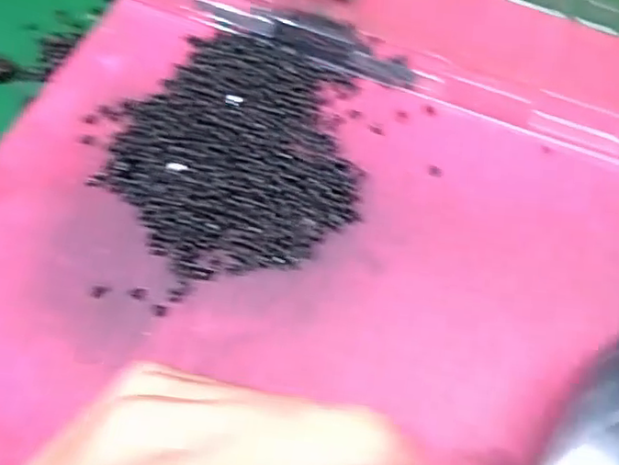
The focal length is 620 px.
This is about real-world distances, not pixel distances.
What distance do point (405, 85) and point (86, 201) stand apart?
16.9cm

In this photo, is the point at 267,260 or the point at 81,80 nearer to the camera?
the point at 267,260

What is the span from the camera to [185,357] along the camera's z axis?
282mm

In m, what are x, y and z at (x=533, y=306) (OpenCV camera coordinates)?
(0.105, 0.035, 0.281)

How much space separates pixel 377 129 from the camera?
317mm

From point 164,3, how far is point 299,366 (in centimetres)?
21.5

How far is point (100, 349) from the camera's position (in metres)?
0.28

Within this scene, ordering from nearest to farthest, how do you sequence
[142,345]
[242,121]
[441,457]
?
[441,457] < [142,345] < [242,121]

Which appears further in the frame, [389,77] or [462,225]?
[389,77]

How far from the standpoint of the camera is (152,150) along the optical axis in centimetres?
31.1

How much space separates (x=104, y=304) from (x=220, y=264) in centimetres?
5.1

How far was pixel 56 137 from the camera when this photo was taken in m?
0.33

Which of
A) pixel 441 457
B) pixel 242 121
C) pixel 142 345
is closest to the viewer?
pixel 441 457

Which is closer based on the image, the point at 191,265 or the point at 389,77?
the point at 191,265

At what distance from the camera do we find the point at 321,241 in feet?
0.98

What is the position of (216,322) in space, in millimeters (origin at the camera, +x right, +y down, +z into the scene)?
(-39, 38, 287)

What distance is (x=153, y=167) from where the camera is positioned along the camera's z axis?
0.31 m

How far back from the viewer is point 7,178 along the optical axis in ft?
1.04

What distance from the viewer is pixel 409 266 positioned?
291 millimetres

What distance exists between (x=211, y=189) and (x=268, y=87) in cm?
6.2

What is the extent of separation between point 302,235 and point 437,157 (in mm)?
79

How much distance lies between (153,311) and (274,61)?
5.45 inches

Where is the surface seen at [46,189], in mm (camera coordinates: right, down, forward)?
(-122, -22, 315)
